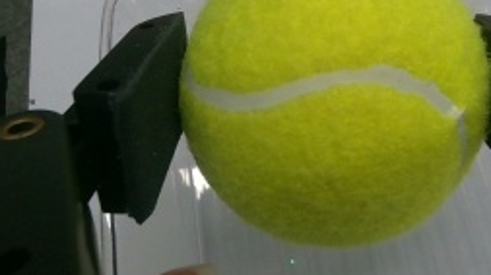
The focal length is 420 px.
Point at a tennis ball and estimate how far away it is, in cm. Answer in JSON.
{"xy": [336, 72], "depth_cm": 7.8}
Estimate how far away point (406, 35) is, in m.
0.080
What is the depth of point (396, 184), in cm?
8.1
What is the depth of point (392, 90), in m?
0.078
